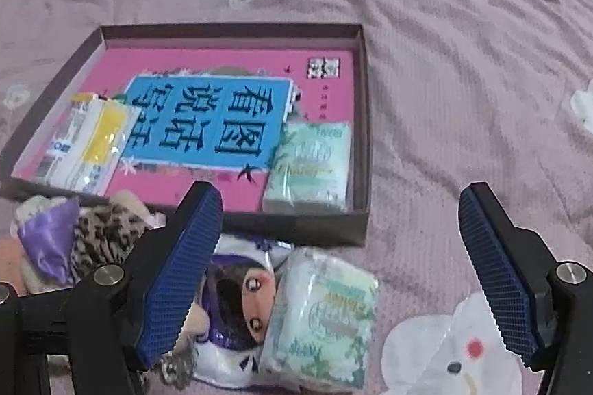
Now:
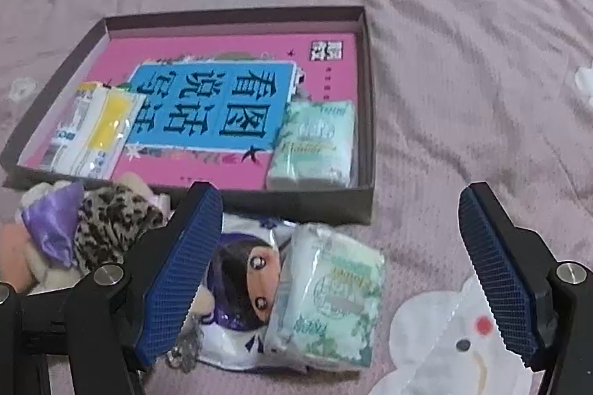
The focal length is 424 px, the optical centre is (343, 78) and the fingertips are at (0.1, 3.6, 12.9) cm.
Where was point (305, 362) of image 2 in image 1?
[298, 382]
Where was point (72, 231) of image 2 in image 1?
[68, 249]
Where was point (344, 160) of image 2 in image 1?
[340, 183]
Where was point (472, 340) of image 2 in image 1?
[463, 363]
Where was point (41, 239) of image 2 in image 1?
[37, 256]
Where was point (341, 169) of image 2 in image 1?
[337, 192]
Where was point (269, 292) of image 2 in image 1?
[264, 313]
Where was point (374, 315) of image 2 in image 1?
[368, 338]
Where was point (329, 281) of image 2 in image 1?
[324, 305]
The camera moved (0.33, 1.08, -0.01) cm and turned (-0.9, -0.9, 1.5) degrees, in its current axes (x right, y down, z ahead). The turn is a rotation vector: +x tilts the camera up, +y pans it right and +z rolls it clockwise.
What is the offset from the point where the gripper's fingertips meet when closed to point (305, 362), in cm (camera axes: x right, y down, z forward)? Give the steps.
In image 1: (298, 382)
Lens distortion: too large to triangulate
Depth by eye: about 17.9 cm
Right of the camera: about -2.0 cm
Down from the camera: about 14.4 cm
Offset = (right, down, depth) - fingertips = (-2.0, 14.4, 17.9) - (0.1, 3.6, 12.9) = (-2.1, 10.8, 5.0) cm
Would closing now pinch that exact spot? no
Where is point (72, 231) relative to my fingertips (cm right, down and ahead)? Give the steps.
In image 1: (68, 249)
Lens distortion: too large to triangulate
Depth by eye: about 19.2 cm
Right of the camera: about -15.3 cm
Down from the camera: about 8.7 cm
Offset = (right, down, depth) - fingertips = (-15.3, 8.7, 19.2) - (0.1, 3.6, 12.9) = (-15.4, 5.1, 6.3) cm
Would closing now pinch that exact spot? no
